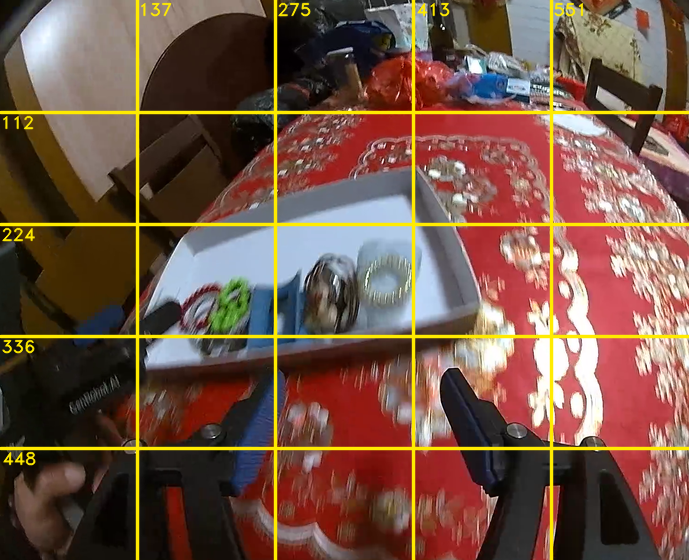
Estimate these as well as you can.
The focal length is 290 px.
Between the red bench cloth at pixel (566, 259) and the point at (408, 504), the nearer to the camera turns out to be the point at (408, 504).
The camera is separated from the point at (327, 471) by 164 millimeters.
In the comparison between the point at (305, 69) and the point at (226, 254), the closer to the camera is the point at (226, 254).
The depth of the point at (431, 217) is 294 millimeters.
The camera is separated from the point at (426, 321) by 183 millimeters.
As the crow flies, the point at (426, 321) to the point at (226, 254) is 284 millimeters.
